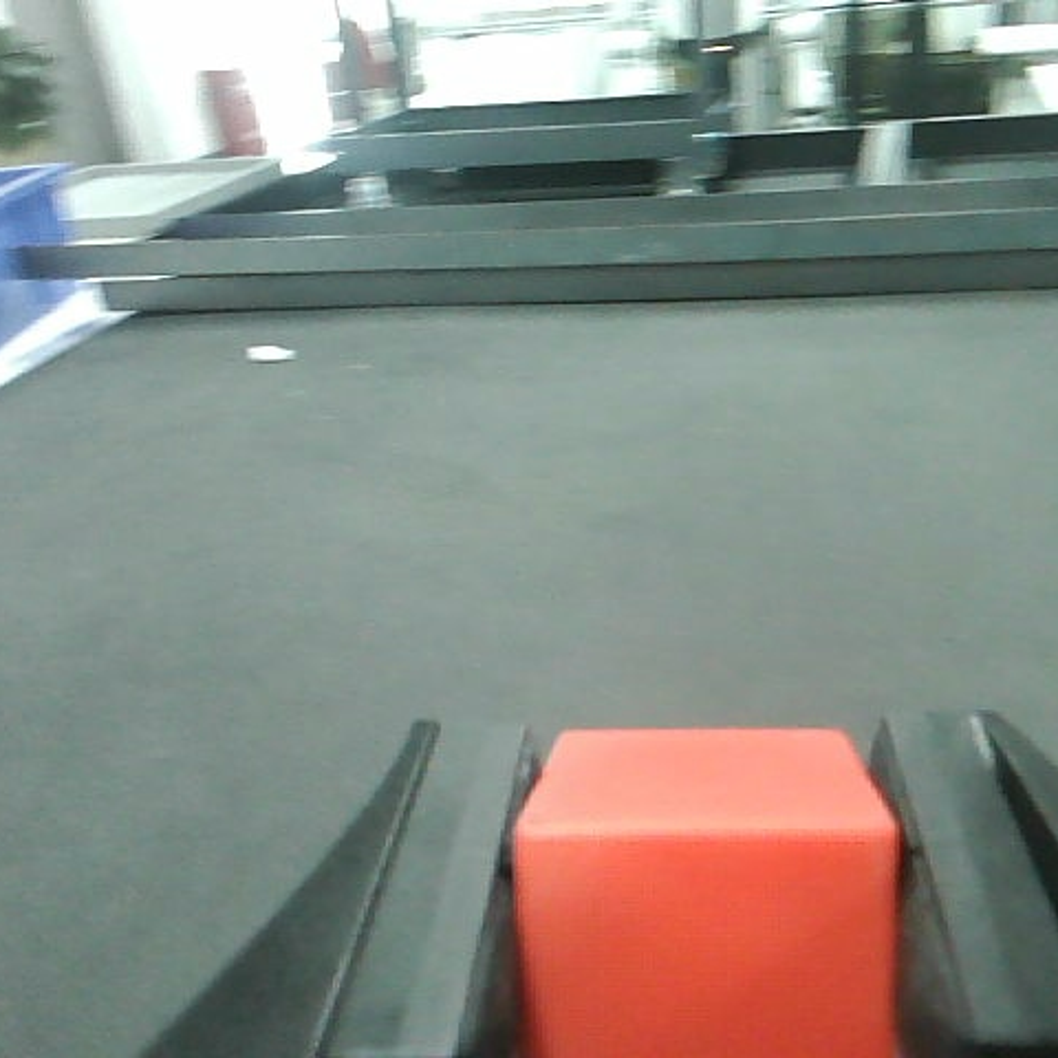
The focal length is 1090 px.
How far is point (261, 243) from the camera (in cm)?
115.0
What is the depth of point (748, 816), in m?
0.097
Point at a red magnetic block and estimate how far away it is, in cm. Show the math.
Position in the image: (708, 871)
Edges: (516, 893), (895, 893)
Apparent size = 895 − 516 = 379 px
True size ≈ 3.3 cm
Depth = focal length × true size / apparent size = 1090 × 3.3 / 379 = 9.5 cm
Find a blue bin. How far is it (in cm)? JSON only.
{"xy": [23, 219], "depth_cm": 121.8}
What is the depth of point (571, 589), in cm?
65.3
